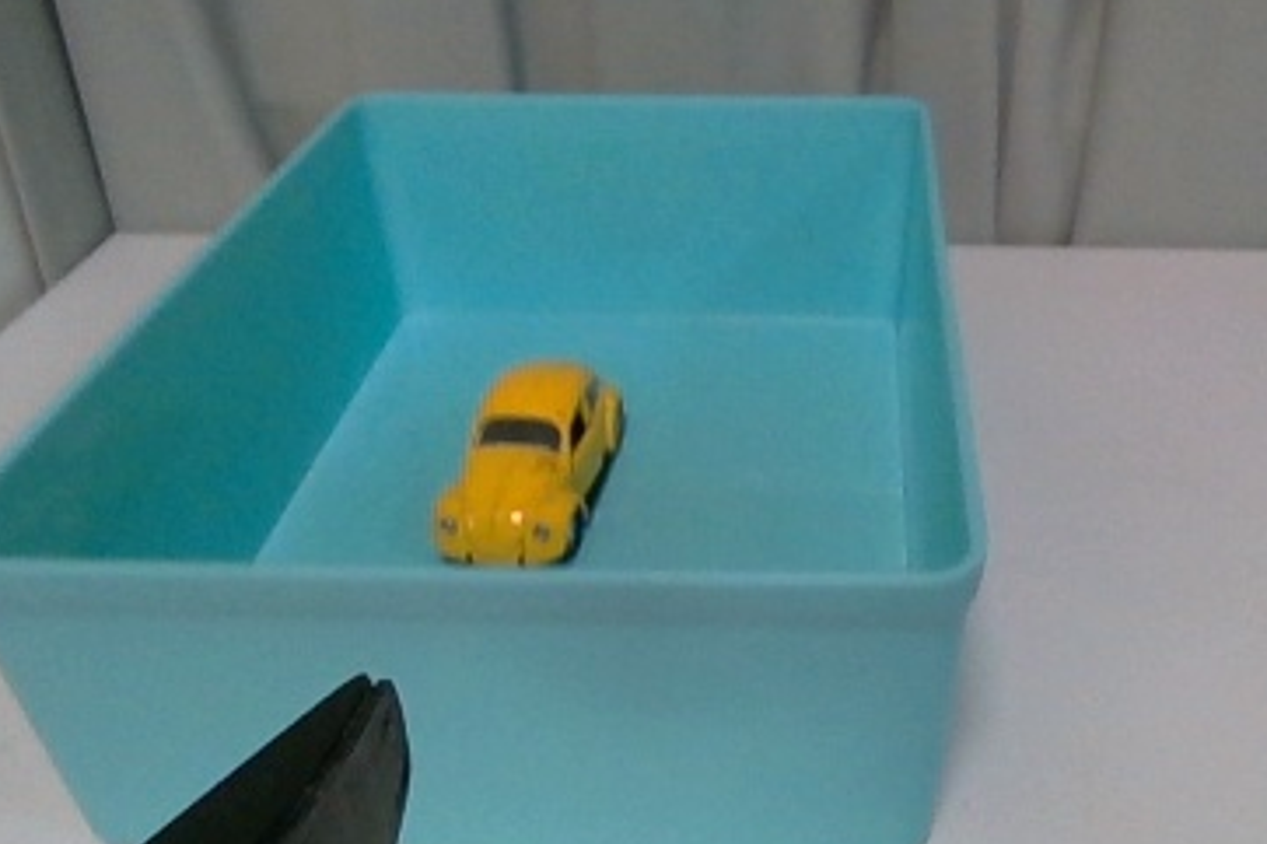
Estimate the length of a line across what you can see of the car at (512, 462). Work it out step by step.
Physical size: about 4.5 cm
Opposite edges: (469, 444), (591, 495)
Size in the image = sqrt((591 - 469)^2 + (495 - 444)^2) = 132 px
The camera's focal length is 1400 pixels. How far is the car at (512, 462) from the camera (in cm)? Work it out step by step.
Distance from the camera = focal length * physical size / size in the image = 1400 * 4.5 / 132 = 47.7 cm
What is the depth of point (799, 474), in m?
0.53
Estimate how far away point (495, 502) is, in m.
0.44
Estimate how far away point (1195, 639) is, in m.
0.48
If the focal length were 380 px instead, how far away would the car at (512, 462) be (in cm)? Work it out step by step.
Distance from the camera = focal length * physical size / size in the image = 380 * 4.5 / 132 = 13.0 cm
